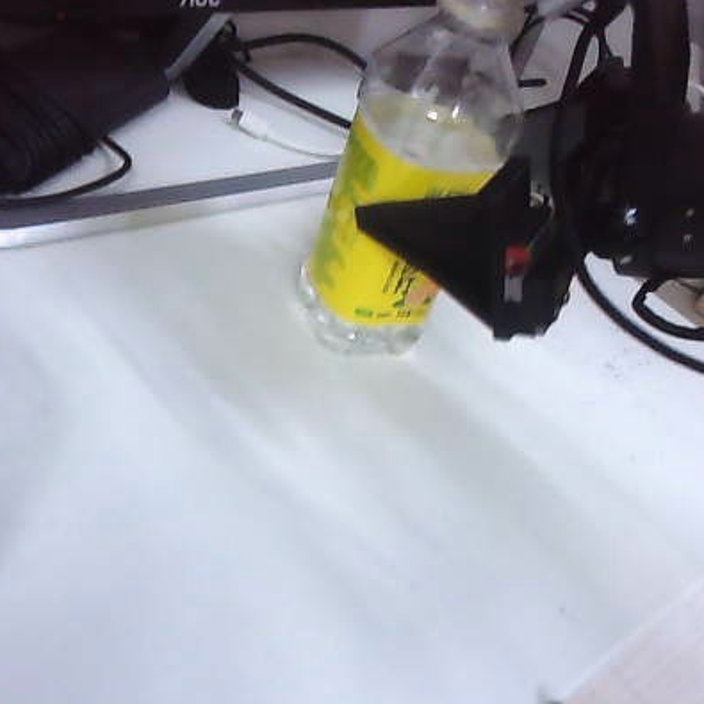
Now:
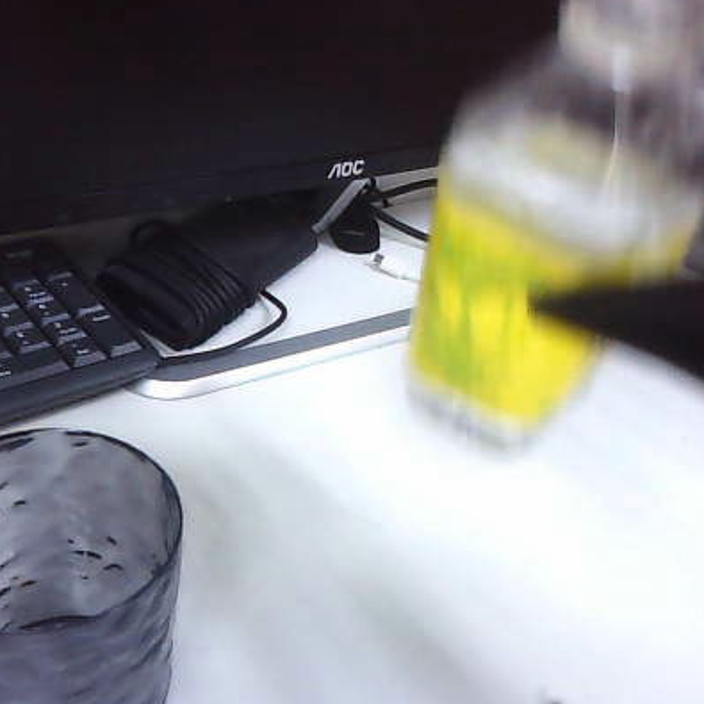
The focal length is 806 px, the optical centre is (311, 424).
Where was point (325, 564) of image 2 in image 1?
[165, 434]
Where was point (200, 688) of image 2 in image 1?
[18, 563]
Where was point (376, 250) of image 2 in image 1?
[235, 106]
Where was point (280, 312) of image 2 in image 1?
[123, 162]
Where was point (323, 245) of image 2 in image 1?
[175, 93]
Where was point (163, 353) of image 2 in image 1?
out of view
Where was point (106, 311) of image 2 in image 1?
out of view
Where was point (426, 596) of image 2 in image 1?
[273, 469]
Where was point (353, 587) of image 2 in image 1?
[196, 459]
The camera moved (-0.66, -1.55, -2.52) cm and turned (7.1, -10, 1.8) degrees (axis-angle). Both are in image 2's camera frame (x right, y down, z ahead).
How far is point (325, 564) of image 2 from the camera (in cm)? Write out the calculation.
In image 1: (165, 434)
Lens distortion: small
Corrected for the turn = (165, 434) rotated by (-7.1, 10, -1.8) degrees = (309, 536)
Shift in y = 536 - 564 = -28 px
Pixels from centre = 536 - 424 = 112 px
Depth = (focal length * move down - pixels from centre * move ahead) / shift = (806 * (-1.55) - 112 * (-2.52)) / (-28) = (-1249.3 - (-282.24)) / (-28) = -967.06 / (-28) = 34.5 cm
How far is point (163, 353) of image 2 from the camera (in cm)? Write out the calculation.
In image 1: out of view, so can't triangulate
Estimated depth ~ 44.1 cm
